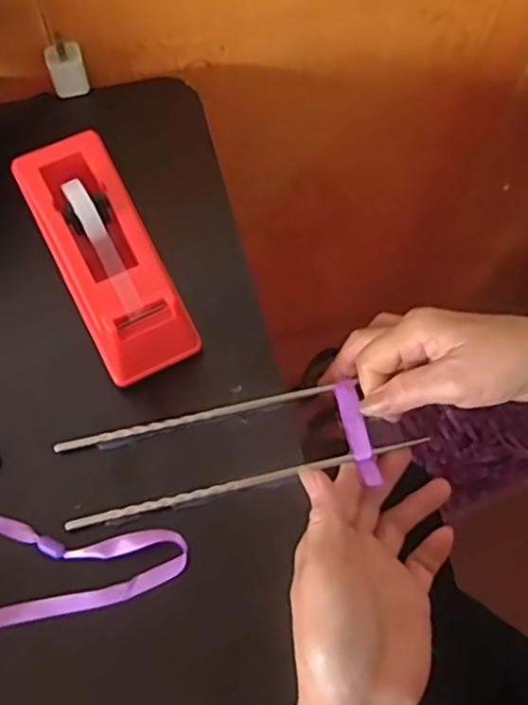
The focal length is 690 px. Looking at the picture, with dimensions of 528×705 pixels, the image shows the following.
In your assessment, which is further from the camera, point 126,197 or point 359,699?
point 126,197

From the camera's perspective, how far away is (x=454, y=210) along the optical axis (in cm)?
93.9

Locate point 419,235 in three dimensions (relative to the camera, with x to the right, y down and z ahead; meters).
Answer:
(0.218, -0.163, 0.963)

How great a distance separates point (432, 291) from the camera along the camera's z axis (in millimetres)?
1064

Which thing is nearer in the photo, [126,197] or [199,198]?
[126,197]

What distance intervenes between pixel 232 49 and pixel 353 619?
0.47 m

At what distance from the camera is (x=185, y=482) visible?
418 mm

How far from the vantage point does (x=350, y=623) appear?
32.9cm

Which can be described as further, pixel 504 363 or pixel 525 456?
pixel 525 456

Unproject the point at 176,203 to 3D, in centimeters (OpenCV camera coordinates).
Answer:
(-6.5, -11.1, 51.9)

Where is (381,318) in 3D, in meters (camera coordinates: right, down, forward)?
(0.080, -0.023, 0.469)

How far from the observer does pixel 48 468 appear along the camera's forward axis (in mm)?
423

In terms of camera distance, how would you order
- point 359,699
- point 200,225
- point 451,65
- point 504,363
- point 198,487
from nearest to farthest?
point 359,699 → point 504,363 → point 198,487 → point 200,225 → point 451,65

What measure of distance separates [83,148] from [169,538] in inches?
9.88

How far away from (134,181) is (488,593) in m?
0.91

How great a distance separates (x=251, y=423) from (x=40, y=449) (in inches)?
5.23

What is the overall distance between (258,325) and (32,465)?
16.9 centimetres

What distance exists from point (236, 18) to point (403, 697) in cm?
51.1

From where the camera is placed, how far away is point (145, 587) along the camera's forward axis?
38.8cm

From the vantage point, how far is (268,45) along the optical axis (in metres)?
0.60

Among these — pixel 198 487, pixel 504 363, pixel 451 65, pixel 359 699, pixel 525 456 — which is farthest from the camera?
pixel 525 456

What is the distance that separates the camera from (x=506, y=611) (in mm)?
1100

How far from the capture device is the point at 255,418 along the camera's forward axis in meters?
0.44
